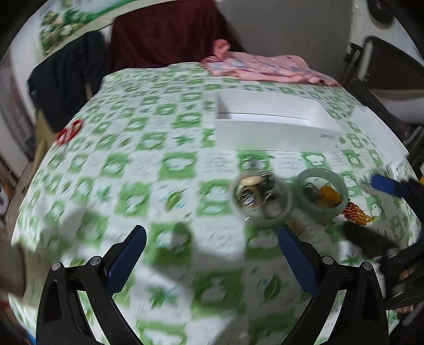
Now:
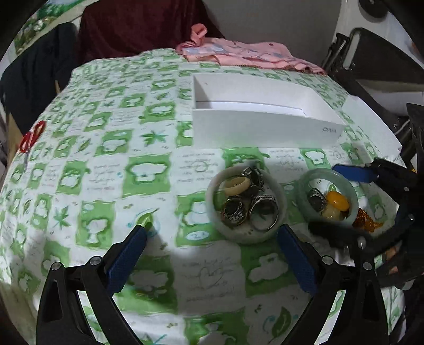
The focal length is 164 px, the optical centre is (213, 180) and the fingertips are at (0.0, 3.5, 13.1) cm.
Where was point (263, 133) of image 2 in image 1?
[269, 139]
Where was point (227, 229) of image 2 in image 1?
[237, 207]
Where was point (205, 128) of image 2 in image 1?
[225, 134]
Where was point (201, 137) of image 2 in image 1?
[221, 141]
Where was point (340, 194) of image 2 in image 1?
[334, 190]
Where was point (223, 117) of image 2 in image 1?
[240, 126]
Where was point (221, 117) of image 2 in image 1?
[238, 126]
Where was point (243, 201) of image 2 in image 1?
[254, 192]
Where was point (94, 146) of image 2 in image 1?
[134, 143]
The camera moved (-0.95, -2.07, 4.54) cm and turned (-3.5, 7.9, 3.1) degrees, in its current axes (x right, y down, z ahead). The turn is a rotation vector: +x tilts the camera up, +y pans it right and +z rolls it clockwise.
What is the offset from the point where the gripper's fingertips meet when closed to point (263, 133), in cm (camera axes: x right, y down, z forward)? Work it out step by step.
In image 1: (269, 139)
Lens distortion: too large to triangulate
Estimated depth ≈ 15.0 cm
Right of the camera ≈ 4.9 cm
Down from the camera ≈ -4.6 cm
From the fingertips = (right, down, depth) − fingertips = (4.9, -4.6, 15.0) − (0.0, 3.5, 13.1) = (4.9, -8.1, 1.9) cm
Would the fingertips close on that exact spot? no
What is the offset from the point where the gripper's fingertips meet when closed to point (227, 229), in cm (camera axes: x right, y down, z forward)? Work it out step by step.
In image 1: (237, 207)
Lens distortion: small
Without the rotation = (237, 207) rotated by (3.5, -7.9, -3.1) degrees = (215, 196)
Shift in y = 196 − 229 = -33 px
Pixels from centre = 196 − 180 = 16 px
Depth = (focal length × move down − pixels from centre × move ahead) / shift = (164 × (-2.07) − 16 × 4.54) / (-33) = (-339.48 − 72.64) / (-33) = -412.12 / (-33) = 12.5 cm
Right of the camera ≈ 1.1 cm
Down from the camera ≈ 3.9 cm
From the fingertips = (right, down, depth) − fingertips = (1.1, 3.9, 12.5) − (0.0, 3.5, 13.1) = (1.1, 0.4, -0.6) cm
Would the fingertips close on that exact spot? yes
